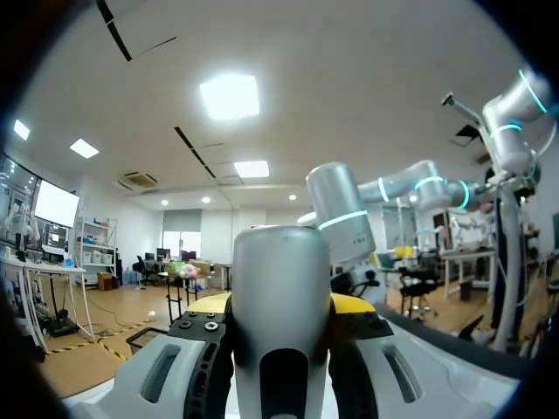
the spot at pixel <258, 183> vs the spot at pixel <251, 63> farther ... the spot at pixel <258, 183>
the spot at pixel <407, 276>/the spot at pixel <169, 189> farther from lens ... the spot at pixel <169, 189>
nearer item, the spot at pixel <197, 110> vs the spot at pixel <258, 222> ... the spot at pixel <197, 110>
